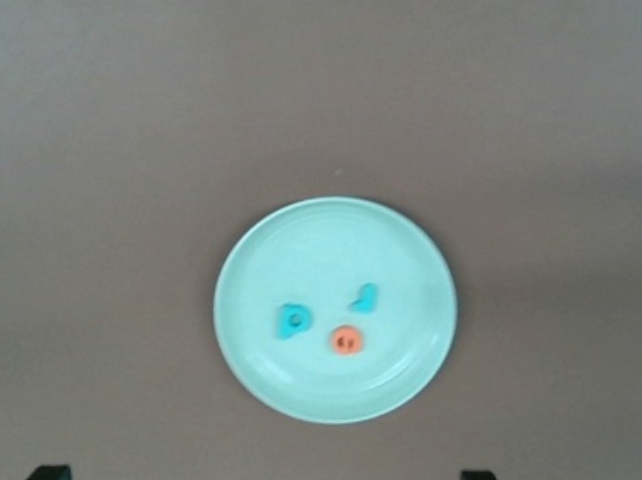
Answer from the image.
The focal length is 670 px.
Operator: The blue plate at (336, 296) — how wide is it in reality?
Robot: 0.199 m.
